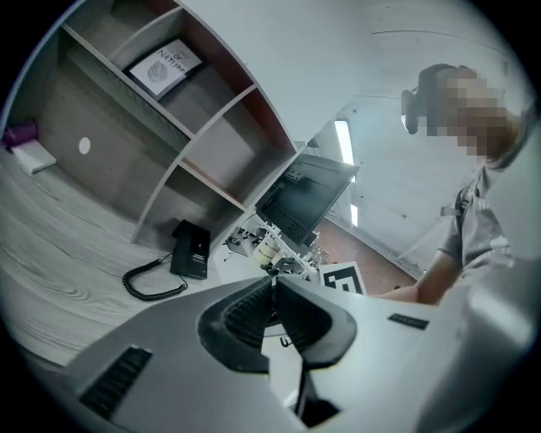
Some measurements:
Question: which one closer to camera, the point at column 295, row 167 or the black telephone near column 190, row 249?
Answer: The black telephone near column 190, row 249

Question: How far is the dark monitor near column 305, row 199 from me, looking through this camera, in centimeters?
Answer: 90.1 cm

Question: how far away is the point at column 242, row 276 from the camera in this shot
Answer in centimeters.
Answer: 189.9 cm

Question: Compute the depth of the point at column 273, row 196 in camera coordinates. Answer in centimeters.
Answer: 110.0 cm

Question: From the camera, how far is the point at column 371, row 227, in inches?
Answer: 147.7 in

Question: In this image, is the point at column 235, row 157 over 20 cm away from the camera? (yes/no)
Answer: Yes

